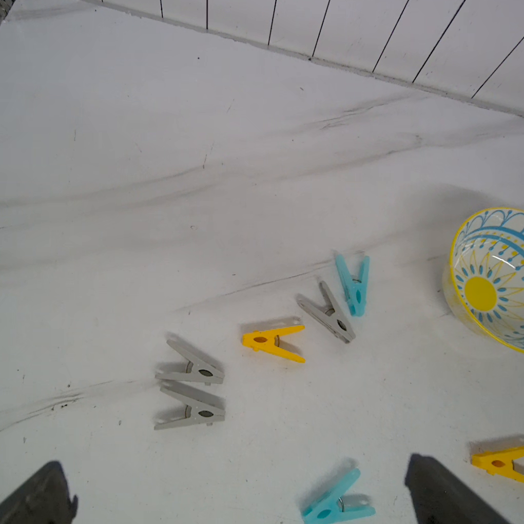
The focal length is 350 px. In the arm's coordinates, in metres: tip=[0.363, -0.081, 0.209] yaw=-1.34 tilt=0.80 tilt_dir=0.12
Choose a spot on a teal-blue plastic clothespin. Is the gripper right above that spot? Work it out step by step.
Teal-blue plastic clothespin: pixel (328, 511)
Spot straight below the gripper: (201, 426)
Offset right in the picture ≈ 0.096 m
Offset up in the picture ≈ -0.058 m
Picture right, in the arm's axes = (cos(yaw), sin(yaw)) = (cos(-1.34), sin(-1.34)) = (0.229, -0.973)
Picture up, in the arm's axes = (-sin(yaw), cos(yaw)) = (0.973, 0.229)
Move = offset right × picture right + offset up × picture up = 0.096 × (0.229, -0.973) + (-0.058) × (0.973, 0.229) = (-0.034, -0.107) m
New position = tip + move = (0.363, -0.081) + (-0.034, -0.107) = (0.329, -0.188) m
Length of the move = √((-0.034)² + (-0.107)²) = 0.112 m
Lined up (within 0.02 m)? 0.112 ≥ 0.02, so no
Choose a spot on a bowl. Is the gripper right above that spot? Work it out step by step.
Bowl: pixel (516, 278)
Spot straight below the gripper: (201, 426)
Offset right in the picture ≈ 0.294 m
Offset up in the picture ≈ 0.118 m
Picture right, in the arm's axes = (cos(yaw), sin(yaw)) = (cos(-1.34), sin(-1.34)) = (0.229, -0.973)
Picture up, in the arm's axes = (-sin(yaw), cos(yaw)) = (0.973, 0.229)
Move = offset right × picture right + offset up × picture up = 0.294 × (0.229, -0.973) + 0.118 × (0.973, 0.229) = (0.182, -0.259) m
New position = tip + move = (0.363, -0.081) + (0.182, -0.259) = (0.545, -0.340) m
Length of the move = √(0.182² + (-0.259)²) = 0.317 m
Lined up (within 0.02 m)? 0.317 ≥ 0.02, so no
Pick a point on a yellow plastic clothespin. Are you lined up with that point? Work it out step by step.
Yellow plastic clothespin: pixel (492, 460)
Spot straight below the gripper: (201, 426)
Offset right in the picture ≈ 0.239 m
Offset up in the picture ≈ -0.027 m
Picture right, in the arm's axes = (cos(yaw), sin(yaw)) = (cos(-1.34), sin(-1.34)) = (0.229, -0.973)
Picture up, in the arm's axes = (-sin(yaw), cos(yaw)) = (0.973, 0.229)
Move = offset right × picture right + offset up × picture up = 0.239 × (0.229, -0.973) + (-0.027) × (0.973, 0.229) = (0.028, -0.239) m
New position = tip + move = (0.363, -0.081) + (0.028, -0.239) = (0.391, -0.320) m
Length of the move = √(0.028² + (-0.239)²) = 0.241 m
Lined up (within 0.02 m)? 0.241 ≥ 0.02, so no
